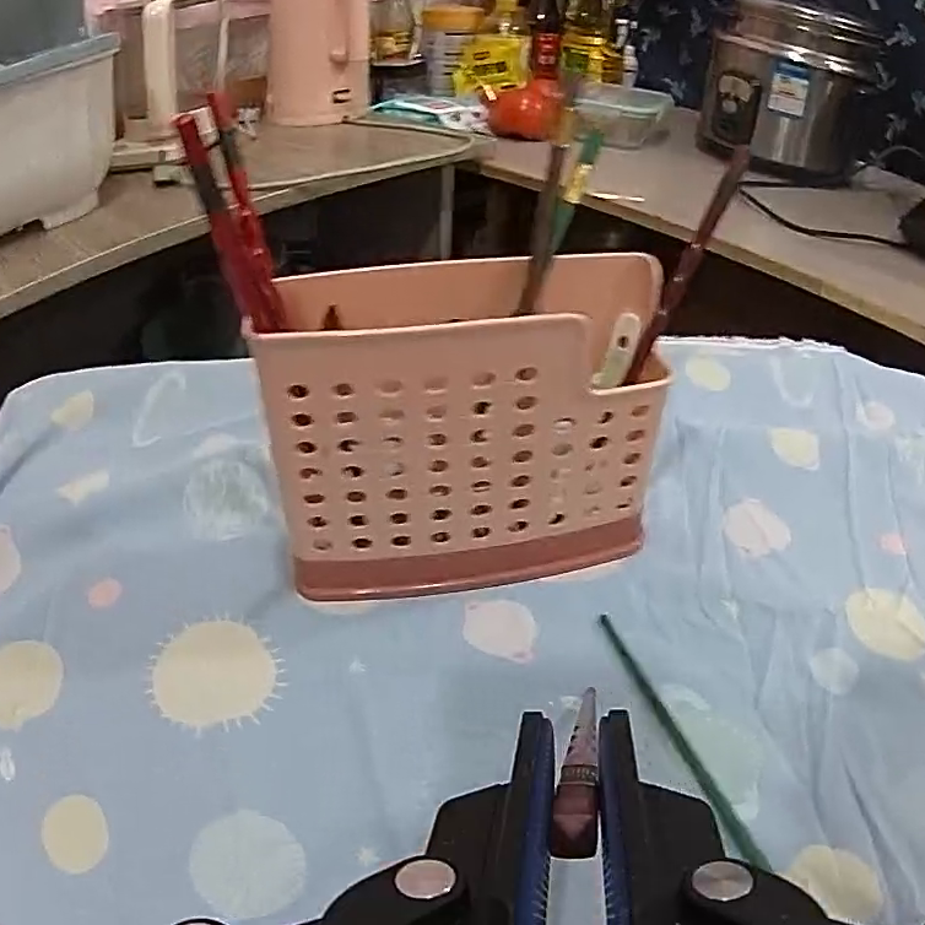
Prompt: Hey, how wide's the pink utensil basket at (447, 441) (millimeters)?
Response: 177 mm

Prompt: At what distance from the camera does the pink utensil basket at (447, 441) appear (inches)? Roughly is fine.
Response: 13 in

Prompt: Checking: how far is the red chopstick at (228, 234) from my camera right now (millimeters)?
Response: 225 mm

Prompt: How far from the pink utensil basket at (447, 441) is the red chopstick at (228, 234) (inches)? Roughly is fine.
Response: 5 in

